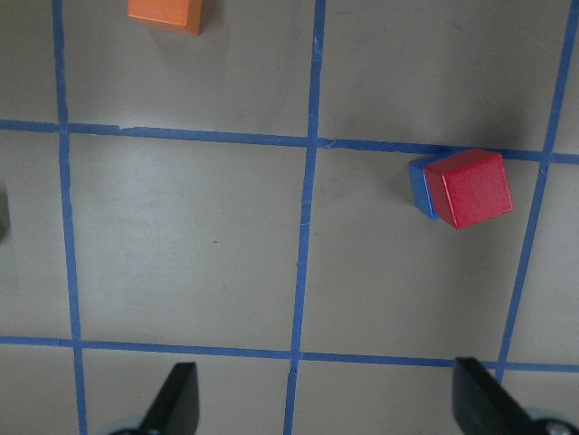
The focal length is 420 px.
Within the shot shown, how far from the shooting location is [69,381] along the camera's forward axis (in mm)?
482

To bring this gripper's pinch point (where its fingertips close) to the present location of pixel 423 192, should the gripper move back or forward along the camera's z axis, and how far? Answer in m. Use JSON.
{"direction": "forward", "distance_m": 0.231}

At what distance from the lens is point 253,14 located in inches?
15.28

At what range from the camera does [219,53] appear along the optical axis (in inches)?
15.59

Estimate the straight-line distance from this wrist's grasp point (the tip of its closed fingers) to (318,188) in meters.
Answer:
0.282

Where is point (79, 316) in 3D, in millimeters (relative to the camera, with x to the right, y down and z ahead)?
(-234, 109, 463)

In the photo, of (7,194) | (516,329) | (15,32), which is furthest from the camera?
(516,329)

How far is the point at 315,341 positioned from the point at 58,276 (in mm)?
287

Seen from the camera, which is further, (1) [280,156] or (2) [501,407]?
(1) [280,156]

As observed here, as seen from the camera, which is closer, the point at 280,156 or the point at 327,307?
the point at 280,156

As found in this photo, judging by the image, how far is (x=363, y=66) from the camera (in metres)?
0.400

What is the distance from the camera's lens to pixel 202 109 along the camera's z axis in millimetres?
409

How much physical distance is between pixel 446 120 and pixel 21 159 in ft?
1.391

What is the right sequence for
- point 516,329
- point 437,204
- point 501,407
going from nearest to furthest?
point 501,407 → point 437,204 → point 516,329

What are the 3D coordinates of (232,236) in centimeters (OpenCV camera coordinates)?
(-6.2, 1.9, 44.0)

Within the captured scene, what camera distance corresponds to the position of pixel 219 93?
1.329ft

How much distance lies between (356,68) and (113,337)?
385 mm

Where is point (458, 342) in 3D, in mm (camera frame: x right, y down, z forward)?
(187, 140, 473)

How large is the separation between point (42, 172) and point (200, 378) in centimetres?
27.9

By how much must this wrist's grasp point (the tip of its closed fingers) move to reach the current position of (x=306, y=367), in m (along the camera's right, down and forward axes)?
(0.005, 0.113, 0.319)

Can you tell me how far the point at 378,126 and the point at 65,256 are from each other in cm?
35.2

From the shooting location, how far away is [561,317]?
0.466 meters

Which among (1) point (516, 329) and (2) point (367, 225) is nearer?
(2) point (367, 225)

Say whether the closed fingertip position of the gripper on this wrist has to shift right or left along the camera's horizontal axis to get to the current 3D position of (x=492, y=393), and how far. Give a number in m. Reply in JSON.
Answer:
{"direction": "right", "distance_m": 0.045}

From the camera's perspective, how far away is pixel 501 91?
1.331 feet

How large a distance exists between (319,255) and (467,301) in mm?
171

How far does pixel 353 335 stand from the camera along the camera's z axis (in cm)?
47.0
